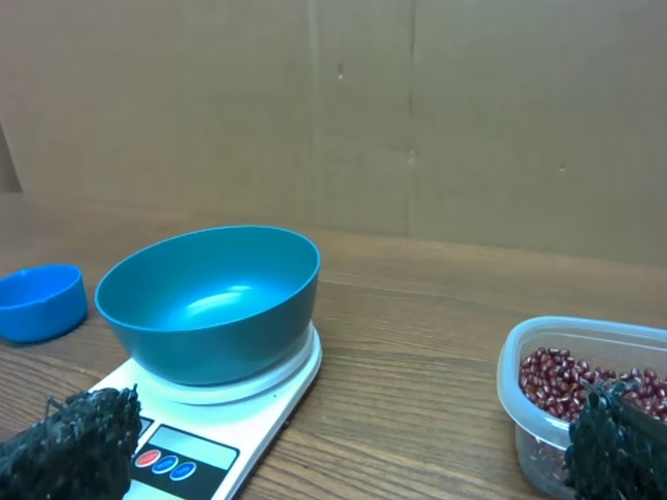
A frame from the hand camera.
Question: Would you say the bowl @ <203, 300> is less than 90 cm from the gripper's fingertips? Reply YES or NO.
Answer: YES

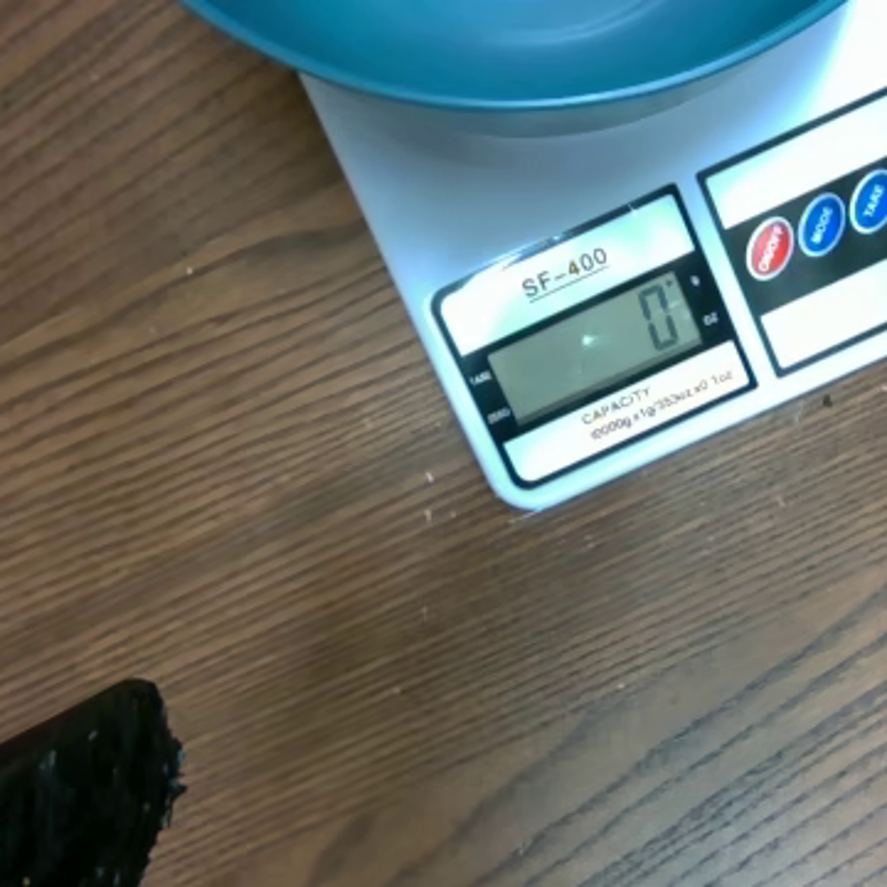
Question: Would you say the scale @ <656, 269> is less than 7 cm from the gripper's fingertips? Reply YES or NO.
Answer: NO

